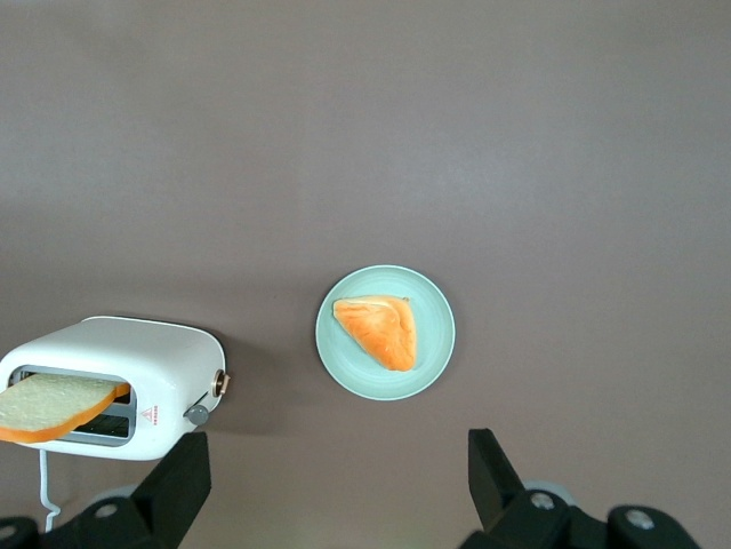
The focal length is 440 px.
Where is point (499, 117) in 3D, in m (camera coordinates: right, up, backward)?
(0.180, 0.221, -0.611)

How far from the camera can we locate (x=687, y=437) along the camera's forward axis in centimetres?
67.1

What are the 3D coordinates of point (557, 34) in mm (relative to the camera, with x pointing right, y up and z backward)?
(256, 330, -597)

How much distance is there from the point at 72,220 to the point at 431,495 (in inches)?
26.75

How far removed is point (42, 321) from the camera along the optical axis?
653 mm

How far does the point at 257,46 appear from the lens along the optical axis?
0.601 meters

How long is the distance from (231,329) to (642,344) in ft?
2.013

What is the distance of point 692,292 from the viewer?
642 millimetres

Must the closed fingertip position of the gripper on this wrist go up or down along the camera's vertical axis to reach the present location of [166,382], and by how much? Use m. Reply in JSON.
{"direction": "down", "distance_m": 0.070}

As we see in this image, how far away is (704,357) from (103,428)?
2.752 ft

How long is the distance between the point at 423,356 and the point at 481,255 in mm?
169

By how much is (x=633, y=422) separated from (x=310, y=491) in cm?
51.0

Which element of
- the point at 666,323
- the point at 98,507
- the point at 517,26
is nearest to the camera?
the point at 98,507

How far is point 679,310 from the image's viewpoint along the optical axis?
646 millimetres

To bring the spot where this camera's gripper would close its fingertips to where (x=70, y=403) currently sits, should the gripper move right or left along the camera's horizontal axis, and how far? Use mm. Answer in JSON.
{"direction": "left", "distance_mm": 318}

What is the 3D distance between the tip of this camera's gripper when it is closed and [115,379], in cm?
45.5

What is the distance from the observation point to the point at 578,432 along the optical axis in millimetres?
671

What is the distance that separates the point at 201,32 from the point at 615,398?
799mm

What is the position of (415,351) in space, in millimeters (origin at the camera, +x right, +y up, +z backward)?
(65, -110, -639)

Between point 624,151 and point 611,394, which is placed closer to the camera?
point 624,151

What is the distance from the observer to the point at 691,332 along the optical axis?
650mm

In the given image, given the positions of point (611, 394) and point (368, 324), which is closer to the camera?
point (368, 324)

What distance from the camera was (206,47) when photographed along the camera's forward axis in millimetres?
602

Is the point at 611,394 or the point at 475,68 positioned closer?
the point at 475,68

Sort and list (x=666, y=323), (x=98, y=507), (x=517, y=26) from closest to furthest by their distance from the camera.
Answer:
(x=98, y=507) < (x=517, y=26) < (x=666, y=323)

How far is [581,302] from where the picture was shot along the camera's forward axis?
2.116 feet

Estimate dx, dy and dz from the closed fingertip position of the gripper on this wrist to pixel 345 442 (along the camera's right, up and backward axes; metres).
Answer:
(-0.029, -0.202, -0.520)
